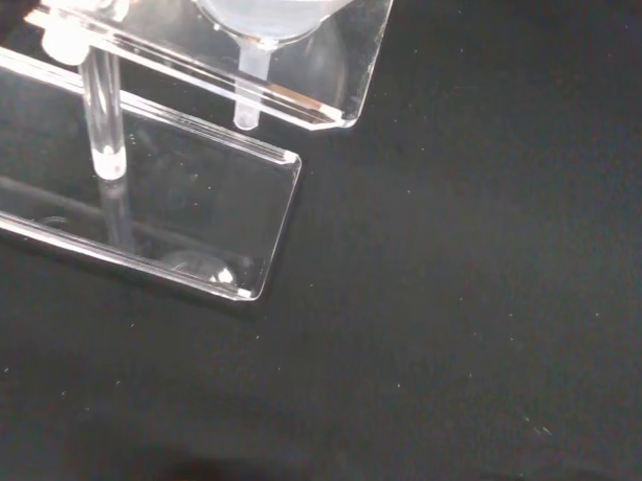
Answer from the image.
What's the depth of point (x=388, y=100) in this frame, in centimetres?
~42.7 centimetres

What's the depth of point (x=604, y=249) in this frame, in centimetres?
~42.6 centimetres

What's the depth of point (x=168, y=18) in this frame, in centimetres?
~19.8 centimetres

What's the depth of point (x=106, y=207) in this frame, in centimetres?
~35.3 centimetres

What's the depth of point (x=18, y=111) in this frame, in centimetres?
~36.0 centimetres

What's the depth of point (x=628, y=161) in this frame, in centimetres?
~45.8 centimetres

